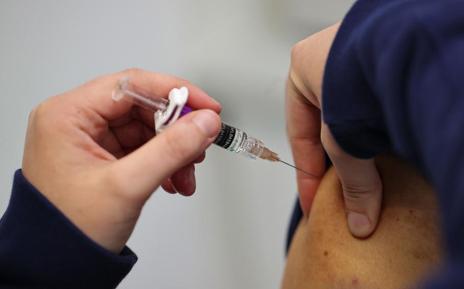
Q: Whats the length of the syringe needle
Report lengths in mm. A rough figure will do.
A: 27
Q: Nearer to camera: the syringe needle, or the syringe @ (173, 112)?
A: syringe
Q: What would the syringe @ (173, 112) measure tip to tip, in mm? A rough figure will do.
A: 108
